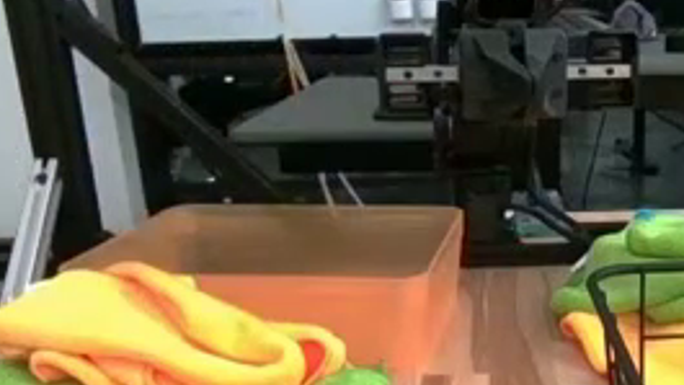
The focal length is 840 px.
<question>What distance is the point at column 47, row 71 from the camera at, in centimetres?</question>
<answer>75.2 centimetres</answer>
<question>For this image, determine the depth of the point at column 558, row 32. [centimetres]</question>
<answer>55.5 centimetres</answer>
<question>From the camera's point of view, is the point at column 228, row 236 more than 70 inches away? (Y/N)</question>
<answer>N</answer>
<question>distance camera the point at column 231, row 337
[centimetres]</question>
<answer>48.5 centimetres</answer>
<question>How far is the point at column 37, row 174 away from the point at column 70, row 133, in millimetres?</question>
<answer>44 millimetres</answer>
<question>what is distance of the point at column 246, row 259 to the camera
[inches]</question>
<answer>27.9 inches</answer>
